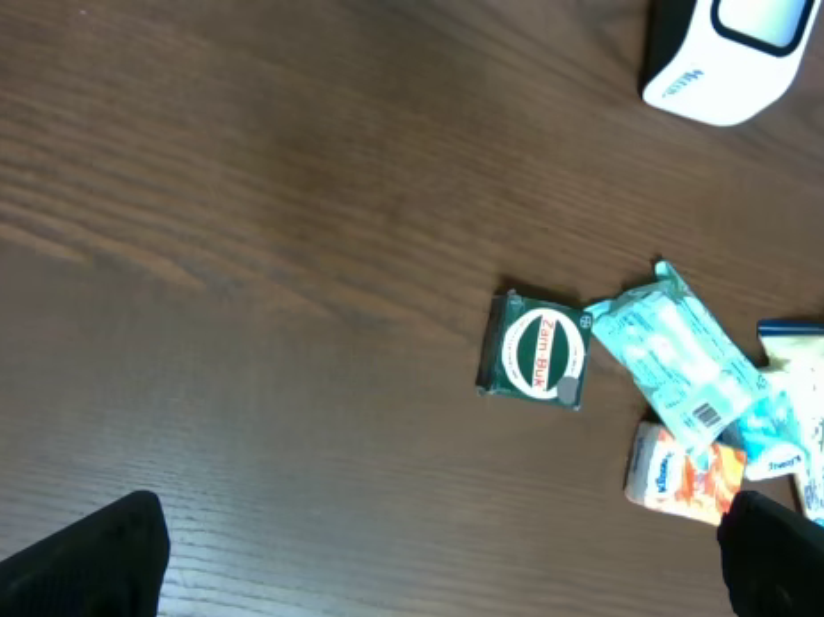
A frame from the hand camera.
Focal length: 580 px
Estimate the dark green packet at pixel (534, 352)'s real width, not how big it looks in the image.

6.4 centimetres

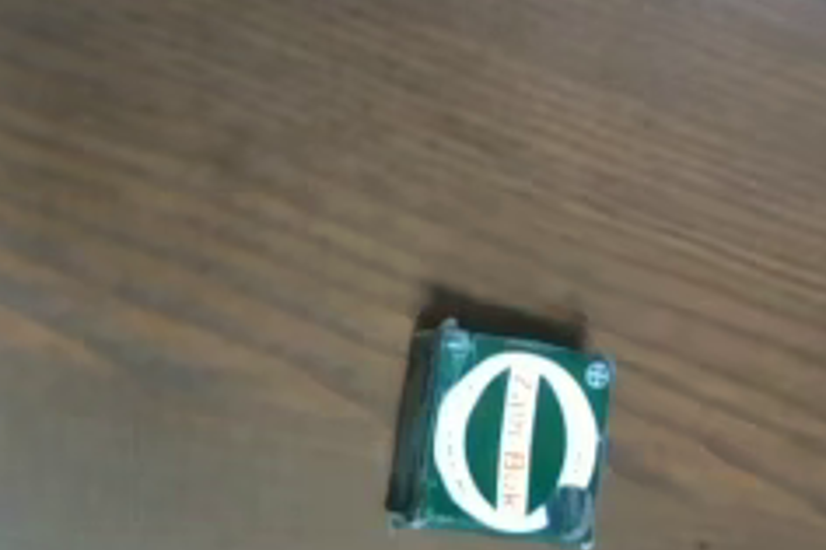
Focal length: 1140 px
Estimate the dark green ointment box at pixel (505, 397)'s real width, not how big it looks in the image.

6.6 centimetres

